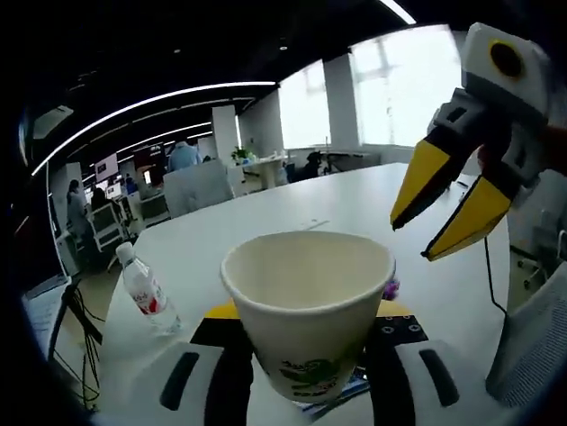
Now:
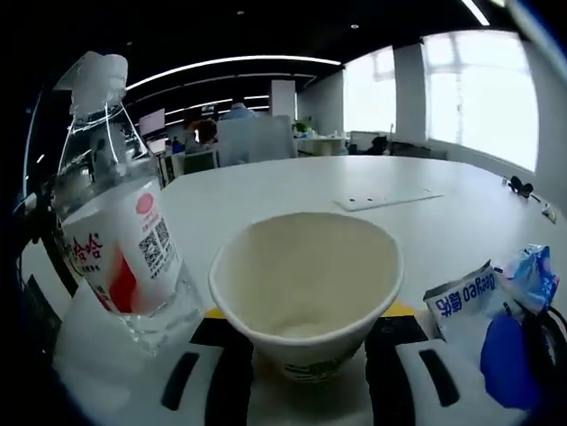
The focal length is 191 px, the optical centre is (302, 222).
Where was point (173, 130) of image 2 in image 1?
[125, 167]
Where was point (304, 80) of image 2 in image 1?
[243, 103]
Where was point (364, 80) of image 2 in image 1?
[298, 96]
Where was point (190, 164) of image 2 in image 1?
[146, 209]
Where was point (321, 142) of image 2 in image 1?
[263, 165]
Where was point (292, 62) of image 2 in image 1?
[230, 88]
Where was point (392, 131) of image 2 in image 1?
[328, 142]
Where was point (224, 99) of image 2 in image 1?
[170, 131]
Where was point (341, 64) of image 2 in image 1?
[276, 83]
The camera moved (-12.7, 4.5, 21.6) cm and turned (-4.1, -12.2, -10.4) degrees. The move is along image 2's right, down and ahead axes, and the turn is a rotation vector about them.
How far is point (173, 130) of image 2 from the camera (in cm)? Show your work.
Match in image 1: (125, 167)
Lens distortion: too large to triangulate
Estimated depth ~ 442.5 cm
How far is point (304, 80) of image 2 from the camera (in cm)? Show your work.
Match in image 1: (243, 103)
Lens distortion: too large to triangulate
Estimated depth ~ 473.5 cm
